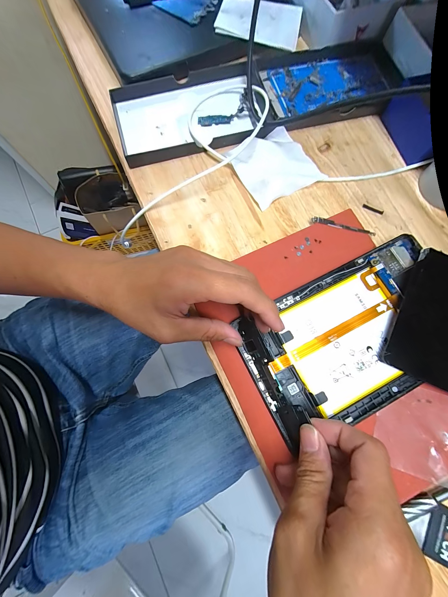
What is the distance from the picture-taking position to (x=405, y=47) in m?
0.279

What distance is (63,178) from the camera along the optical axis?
0.774 meters

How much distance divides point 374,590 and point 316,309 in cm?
16.7

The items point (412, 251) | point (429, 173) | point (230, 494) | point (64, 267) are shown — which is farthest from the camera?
point (230, 494)

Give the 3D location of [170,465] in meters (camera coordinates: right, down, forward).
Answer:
(-0.061, 0.190, 0.259)

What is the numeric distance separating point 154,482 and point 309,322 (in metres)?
0.249

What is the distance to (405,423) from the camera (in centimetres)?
19.6

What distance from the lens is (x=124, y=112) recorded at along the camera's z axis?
0.954ft

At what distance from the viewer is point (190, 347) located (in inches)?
38.56

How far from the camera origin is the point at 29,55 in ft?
1.994

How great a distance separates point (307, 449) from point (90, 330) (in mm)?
302

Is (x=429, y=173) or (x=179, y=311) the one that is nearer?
(x=179, y=311)

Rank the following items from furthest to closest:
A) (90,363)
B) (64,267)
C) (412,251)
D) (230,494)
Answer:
(230,494) > (90,363) > (412,251) > (64,267)

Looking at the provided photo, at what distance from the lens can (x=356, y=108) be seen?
10.66 inches

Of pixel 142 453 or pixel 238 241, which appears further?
pixel 142 453

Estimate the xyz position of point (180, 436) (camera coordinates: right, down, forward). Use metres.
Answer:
(-0.051, 0.163, 0.268)

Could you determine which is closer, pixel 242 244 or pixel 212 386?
pixel 242 244

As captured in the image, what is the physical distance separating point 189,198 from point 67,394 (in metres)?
0.302

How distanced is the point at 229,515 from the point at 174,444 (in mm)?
800

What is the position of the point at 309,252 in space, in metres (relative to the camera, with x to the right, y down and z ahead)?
(0.088, -0.047, 0.234)

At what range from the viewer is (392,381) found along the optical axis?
0.660ft

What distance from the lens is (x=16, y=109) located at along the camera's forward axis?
0.682 meters

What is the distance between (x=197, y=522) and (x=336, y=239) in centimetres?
105.0
